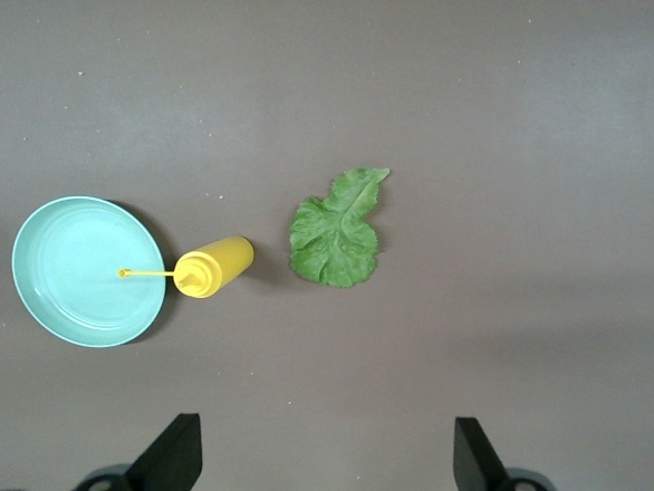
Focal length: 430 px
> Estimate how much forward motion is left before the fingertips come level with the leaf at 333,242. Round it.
16in in the pointing direction.
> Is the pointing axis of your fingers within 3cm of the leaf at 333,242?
no
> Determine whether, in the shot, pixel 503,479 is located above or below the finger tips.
In the shot, pixel 503,479 is below the finger tips.
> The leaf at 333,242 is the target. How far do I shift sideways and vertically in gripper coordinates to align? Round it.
Move the gripper 1in to the left and 2in up.
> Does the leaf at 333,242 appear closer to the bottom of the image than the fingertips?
No.
